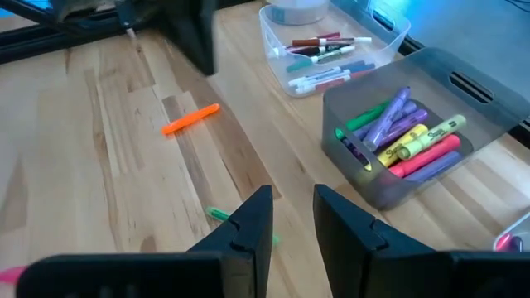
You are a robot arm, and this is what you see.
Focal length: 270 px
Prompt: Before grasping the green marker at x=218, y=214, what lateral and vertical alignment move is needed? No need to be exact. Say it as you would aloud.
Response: left three inches, then down four inches

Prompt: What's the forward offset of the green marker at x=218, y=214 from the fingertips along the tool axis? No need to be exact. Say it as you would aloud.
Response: six inches

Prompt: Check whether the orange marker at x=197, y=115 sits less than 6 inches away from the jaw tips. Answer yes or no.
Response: no

